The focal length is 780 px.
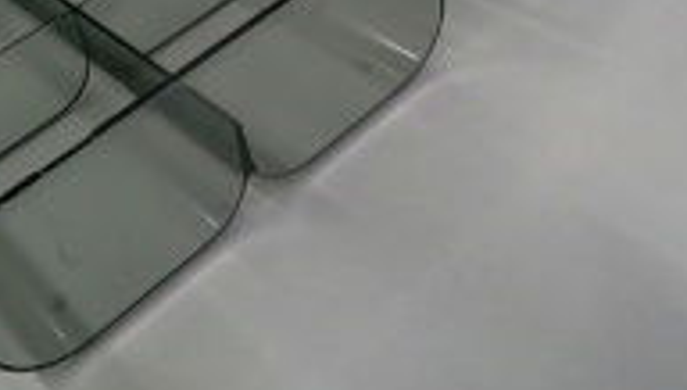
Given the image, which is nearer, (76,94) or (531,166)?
(531,166)

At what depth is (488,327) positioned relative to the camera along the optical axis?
0.144 m

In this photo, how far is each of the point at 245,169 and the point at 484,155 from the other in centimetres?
5.2

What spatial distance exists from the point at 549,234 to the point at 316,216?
46mm

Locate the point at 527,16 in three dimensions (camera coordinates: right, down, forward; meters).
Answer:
(0.045, -0.044, 0.195)

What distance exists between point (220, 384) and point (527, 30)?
0.366 ft

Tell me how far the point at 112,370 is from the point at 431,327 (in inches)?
2.35

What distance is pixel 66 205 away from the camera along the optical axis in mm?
123

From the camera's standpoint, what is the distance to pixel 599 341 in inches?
5.51

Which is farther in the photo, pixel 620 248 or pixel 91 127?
pixel 91 127

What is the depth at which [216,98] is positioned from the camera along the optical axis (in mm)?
136

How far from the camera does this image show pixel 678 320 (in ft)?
0.463

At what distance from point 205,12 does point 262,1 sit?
0.053 ft

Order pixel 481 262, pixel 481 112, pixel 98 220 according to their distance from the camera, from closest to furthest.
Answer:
pixel 98 220, pixel 481 262, pixel 481 112

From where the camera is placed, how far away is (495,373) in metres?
0.138

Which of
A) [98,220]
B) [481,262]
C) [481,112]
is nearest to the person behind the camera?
[98,220]

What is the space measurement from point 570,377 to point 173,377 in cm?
7.0

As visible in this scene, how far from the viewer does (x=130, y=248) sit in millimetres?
143

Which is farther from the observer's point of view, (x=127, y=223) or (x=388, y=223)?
(x=388, y=223)

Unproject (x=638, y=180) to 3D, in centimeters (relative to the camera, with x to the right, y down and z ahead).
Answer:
(5.8, -0.3, 16.1)

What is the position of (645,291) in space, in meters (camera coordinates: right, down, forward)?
(0.053, 0.017, 0.145)

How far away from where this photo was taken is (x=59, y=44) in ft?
0.650

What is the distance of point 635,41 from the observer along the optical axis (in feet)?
0.608
